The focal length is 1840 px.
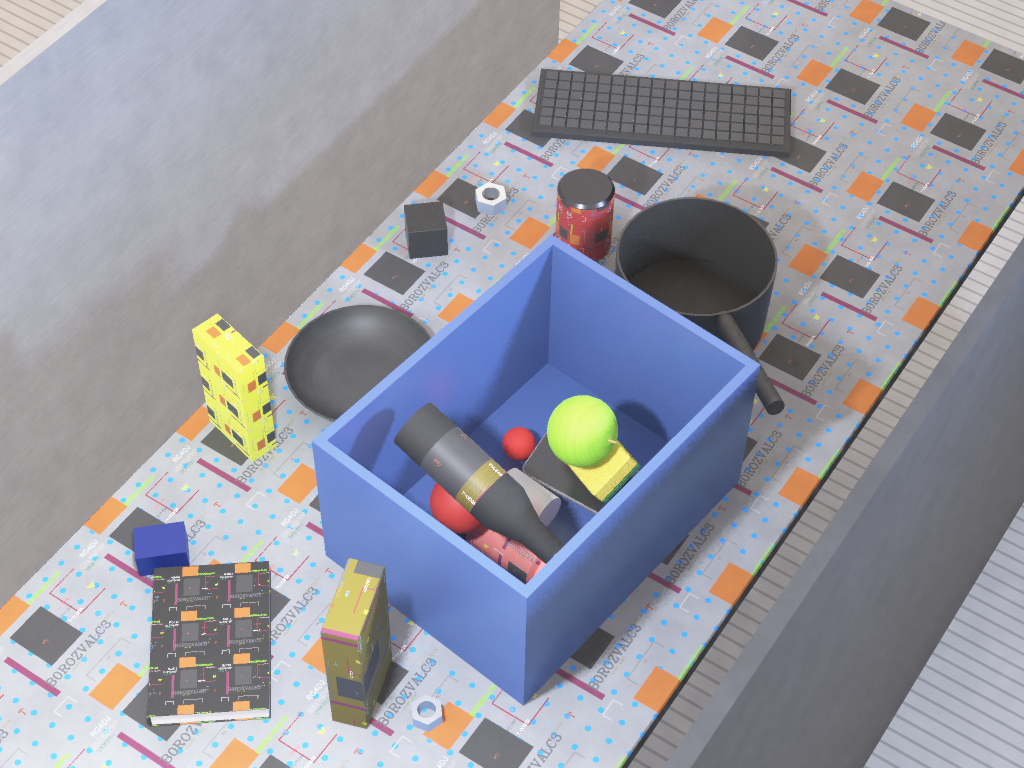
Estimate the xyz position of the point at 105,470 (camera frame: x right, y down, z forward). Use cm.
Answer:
(-57.4, 12.2, 260.0)

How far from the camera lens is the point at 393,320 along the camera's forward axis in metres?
2.321

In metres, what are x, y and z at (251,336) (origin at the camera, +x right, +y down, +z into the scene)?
(-0.395, -0.072, 2.788)

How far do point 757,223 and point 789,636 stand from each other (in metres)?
0.724

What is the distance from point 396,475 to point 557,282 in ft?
0.978

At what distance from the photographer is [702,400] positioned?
2.131m

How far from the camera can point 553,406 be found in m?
2.268

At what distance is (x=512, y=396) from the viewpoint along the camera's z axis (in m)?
2.277

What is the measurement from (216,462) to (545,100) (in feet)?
2.432

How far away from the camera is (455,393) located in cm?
214.8

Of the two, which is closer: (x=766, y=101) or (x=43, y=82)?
(x=43, y=82)

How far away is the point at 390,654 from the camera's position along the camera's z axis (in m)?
2.034

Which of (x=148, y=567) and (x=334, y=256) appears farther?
(x=334, y=256)

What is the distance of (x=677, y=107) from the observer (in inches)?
101.98

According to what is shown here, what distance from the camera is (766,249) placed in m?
2.313

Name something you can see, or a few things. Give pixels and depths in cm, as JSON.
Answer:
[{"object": "bowl", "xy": [348, 355], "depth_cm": 231.4}, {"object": "book", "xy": [210, 644], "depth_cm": 203.0}]

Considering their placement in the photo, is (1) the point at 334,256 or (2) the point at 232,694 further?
(1) the point at 334,256

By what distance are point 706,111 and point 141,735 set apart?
3.865ft
